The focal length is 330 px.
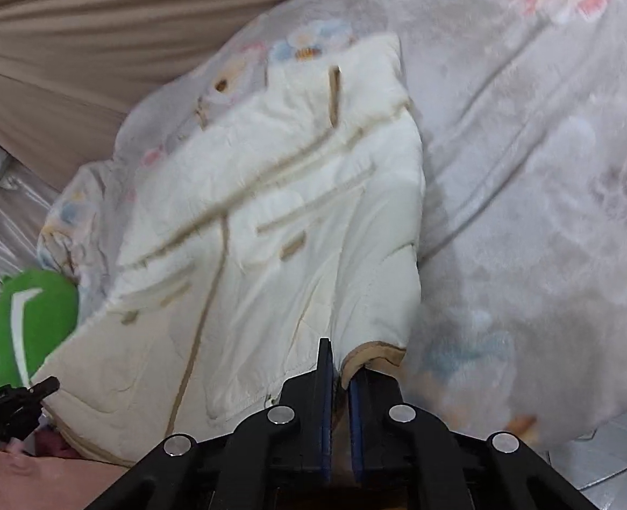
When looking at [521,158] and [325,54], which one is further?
[325,54]

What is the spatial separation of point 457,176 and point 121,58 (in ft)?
2.922

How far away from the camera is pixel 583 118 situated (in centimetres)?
20.8

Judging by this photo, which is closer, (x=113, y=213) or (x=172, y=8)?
(x=172, y=8)

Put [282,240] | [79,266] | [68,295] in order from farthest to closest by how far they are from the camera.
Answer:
1. [79,266]
2. [68,295]
3. [282,240]

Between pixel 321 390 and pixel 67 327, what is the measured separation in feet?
2.850

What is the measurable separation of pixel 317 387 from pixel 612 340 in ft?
0.627

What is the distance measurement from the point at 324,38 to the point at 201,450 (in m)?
0.631

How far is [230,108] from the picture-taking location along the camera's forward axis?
62.5 cm

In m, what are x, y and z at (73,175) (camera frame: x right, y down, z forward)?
(-0.869, -0.292, 0.946)

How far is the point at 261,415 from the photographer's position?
0.079m

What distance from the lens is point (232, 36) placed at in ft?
2.337

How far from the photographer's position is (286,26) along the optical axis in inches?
22.70

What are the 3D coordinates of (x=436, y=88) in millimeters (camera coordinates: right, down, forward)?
(135, -191, 326)

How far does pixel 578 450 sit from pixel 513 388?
0.071 m

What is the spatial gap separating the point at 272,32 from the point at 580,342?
29.18 inches

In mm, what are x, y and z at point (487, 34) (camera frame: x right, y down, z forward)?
(216, -288, 315)

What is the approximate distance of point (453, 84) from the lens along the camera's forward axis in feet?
1.030

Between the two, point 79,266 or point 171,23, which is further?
point 79,266

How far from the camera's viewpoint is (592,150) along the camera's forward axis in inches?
7.67

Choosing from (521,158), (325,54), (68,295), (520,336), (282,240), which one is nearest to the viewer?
(520,336)

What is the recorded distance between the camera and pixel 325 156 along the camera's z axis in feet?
1.150

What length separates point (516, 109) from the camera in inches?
10.01
